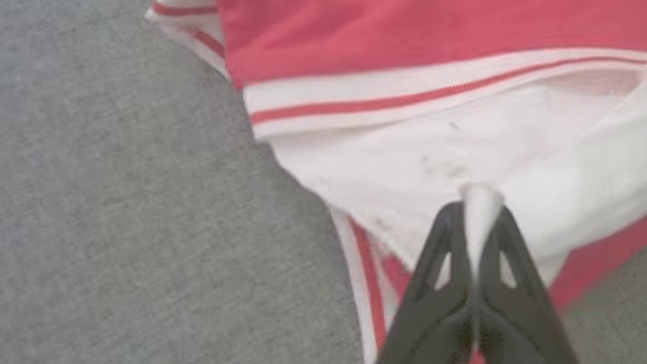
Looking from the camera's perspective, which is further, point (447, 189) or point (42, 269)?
point (42, 269)

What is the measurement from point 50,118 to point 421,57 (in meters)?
0.12

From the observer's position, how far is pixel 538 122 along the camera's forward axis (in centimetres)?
15.1

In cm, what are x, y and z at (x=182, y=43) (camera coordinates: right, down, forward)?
(-4.5, -4.6, 19.8)

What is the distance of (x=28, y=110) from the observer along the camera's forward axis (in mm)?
196

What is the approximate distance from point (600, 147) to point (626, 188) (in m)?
0.01

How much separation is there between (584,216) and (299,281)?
86mm

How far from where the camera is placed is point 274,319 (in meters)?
0.16

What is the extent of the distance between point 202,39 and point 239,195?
0.178ft

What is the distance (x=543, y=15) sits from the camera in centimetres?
17.2

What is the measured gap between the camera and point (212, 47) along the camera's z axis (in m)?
0.19

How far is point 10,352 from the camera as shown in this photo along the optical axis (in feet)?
0.55

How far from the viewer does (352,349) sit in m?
0.16

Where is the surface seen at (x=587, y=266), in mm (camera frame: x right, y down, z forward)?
(82, 27, 156)

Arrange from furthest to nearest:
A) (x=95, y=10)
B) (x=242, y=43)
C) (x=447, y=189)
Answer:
(x=95, y=10) > (x=242, y=43) > (x=447, y=189)

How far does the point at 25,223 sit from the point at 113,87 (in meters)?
0.05

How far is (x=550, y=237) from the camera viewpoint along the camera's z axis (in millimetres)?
118

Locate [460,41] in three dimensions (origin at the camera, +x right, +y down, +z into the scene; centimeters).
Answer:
(4.4, -4.6, 17.0)

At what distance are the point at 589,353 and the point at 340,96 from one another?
0.365ft

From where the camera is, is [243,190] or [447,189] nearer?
[447,189]

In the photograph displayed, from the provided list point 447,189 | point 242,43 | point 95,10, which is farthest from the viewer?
point 95,10

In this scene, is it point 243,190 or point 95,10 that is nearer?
point 243,190

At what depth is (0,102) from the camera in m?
0.20
